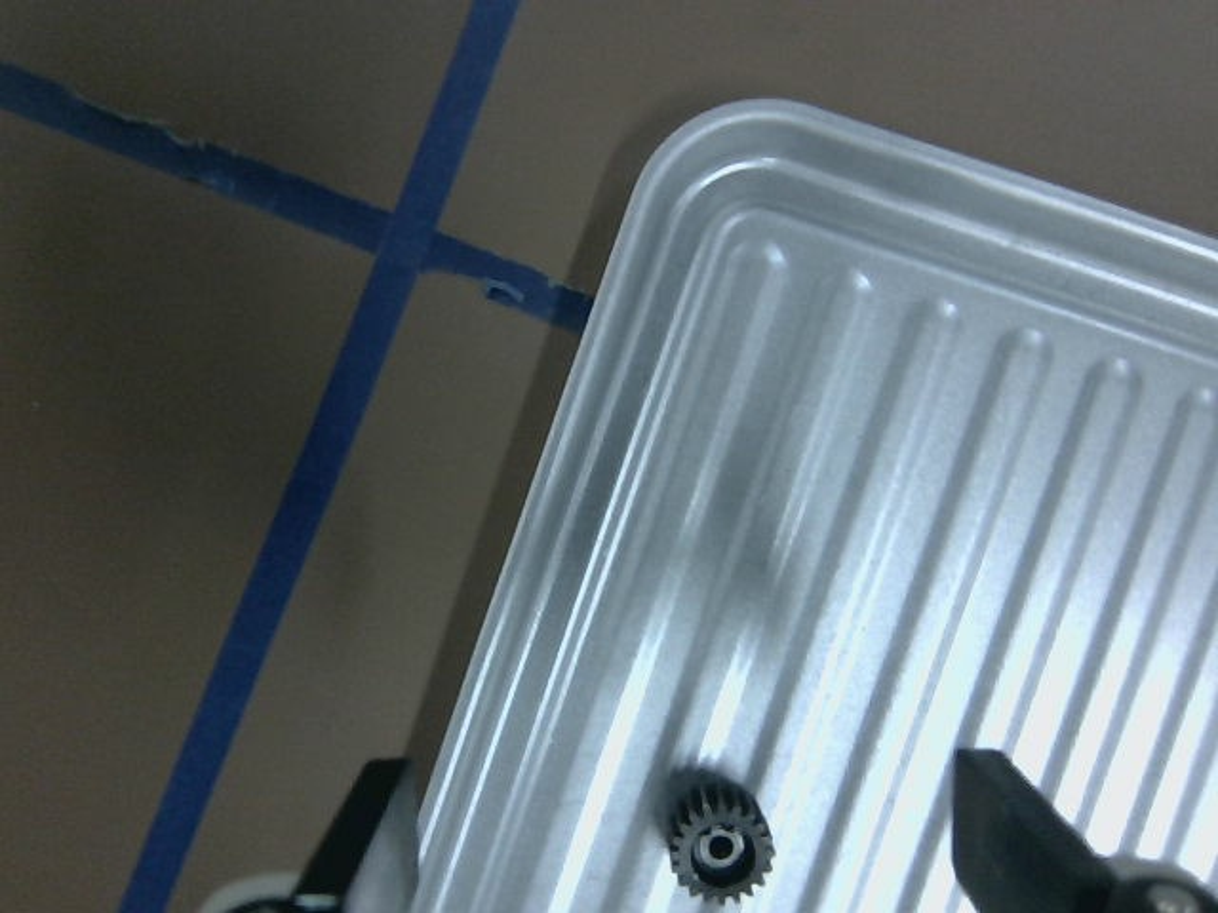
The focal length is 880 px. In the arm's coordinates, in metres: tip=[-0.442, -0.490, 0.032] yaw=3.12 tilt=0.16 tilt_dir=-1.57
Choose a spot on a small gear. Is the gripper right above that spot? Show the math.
Small gear: pixel (720, 845)
Spot straight below the gripper: (670, 733)
Offset right in the image: about 0.009 m
Offset up in the image: about -0.022 m
Image right, in the arm's axes = (cos(yaw), sin(yaw)) = (cos(3.12), sin(3.12)) = (-1.000, 0.022)
Image up, in the arm's axes = (-sin(yaw), cos(yaw)) = (-0.022, -1.000)
Move = offset right * image right + offset up * image up = 0.009 * (-1.000, 0.022) + (-0.022) * (-0.022, -1.000) = (-0.009, 0.022) m
New position = tip + move = (-0.442, -0.490) + (-0.009, 0.022) = (-0.451, -0.468) m
Length of the move = sqrt((-0.009)^2 + 0.022^2) = 0.024 m
Lined up (within 0.02 m)? 0.024 >= 0.02, so no
